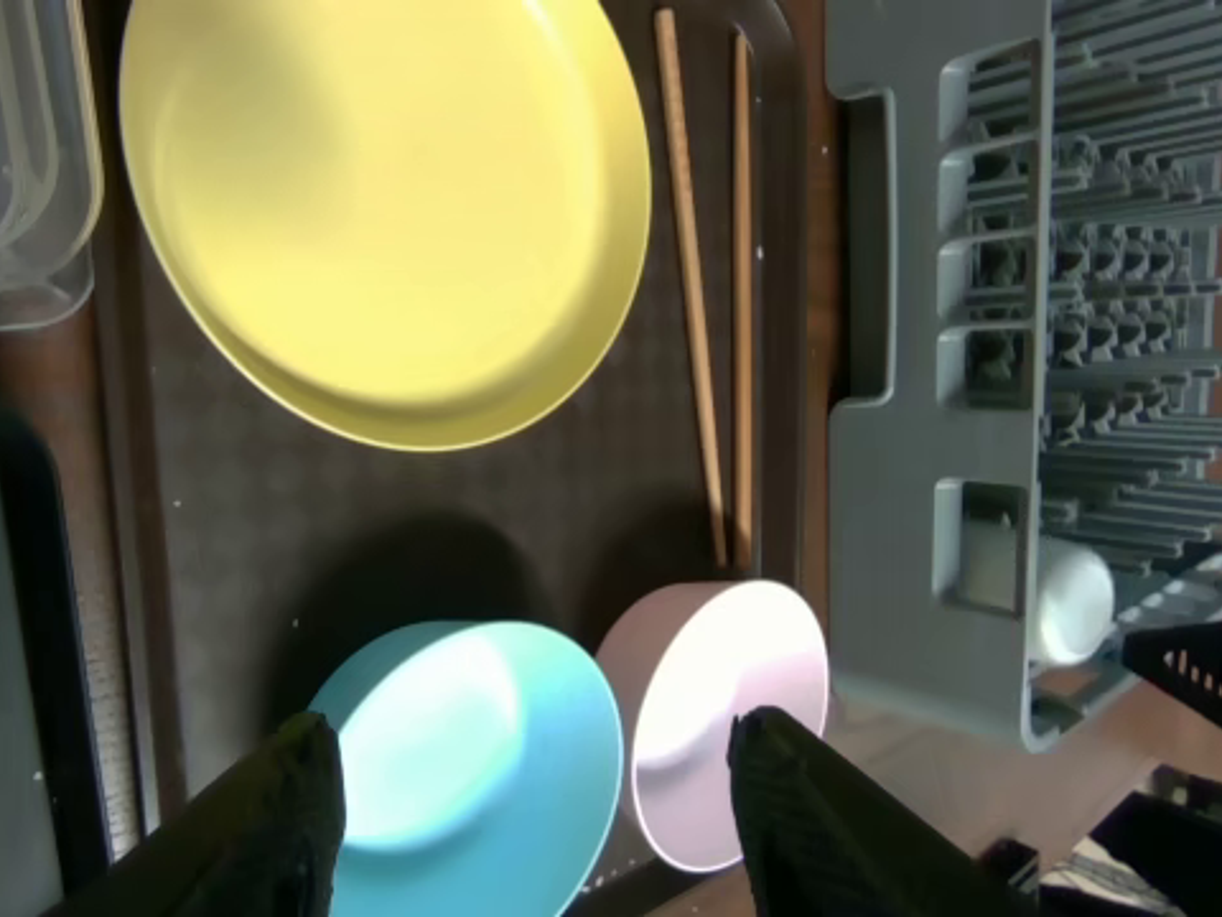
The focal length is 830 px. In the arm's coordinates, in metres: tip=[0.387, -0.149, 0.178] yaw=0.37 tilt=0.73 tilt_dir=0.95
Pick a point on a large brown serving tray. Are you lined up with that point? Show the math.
Large brown serving tray: pixel (309, 538)
Going straight down, the gripper lands at: (150, 531)
Gap right in the image ≈ 0.048 m
Gap up in the image ≈ -0.007 m
Image right, in the arm's axes = (cos(yaw), sin(yaw)) = (cos(0.37), sin(0.37)) = (0.932, 0.362)
Image up, in the arm's axes = (-sin(yaw), cos(yaw)) = (-0.362, 0.932)
Move = gap right · image right + gap up · image up = 0.048 · (0.932, 0.362) + (-0.007) · (-0.362, 0.932) = (0.047, 0.011) m
Goal = tip + move = (0.387, -0.149) + (0.047, 0.011) = (0.434, -0.138) m
Distance to move = √(0.047² + 0.011²) = 0.048 m
Lined up (within 0.02 m)? 0.048 ≥ 0.02, so no
